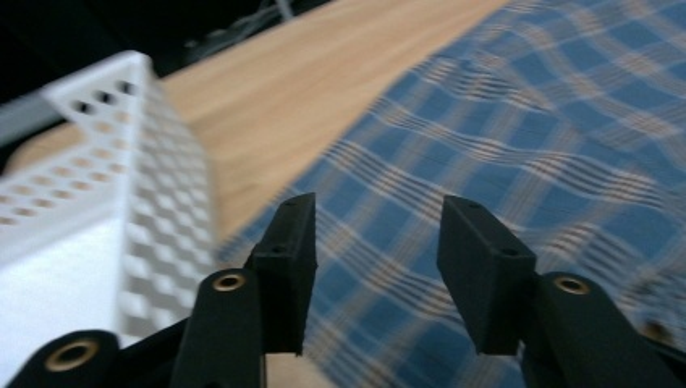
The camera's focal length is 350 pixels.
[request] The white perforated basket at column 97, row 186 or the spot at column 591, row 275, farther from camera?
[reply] white perforated basket at column 97, row 186
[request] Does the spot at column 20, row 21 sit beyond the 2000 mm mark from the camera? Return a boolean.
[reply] False
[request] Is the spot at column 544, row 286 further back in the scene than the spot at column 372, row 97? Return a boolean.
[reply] False
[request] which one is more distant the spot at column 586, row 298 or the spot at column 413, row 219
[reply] spot at column 413, row 219
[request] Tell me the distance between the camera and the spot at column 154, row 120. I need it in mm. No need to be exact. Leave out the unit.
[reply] 185
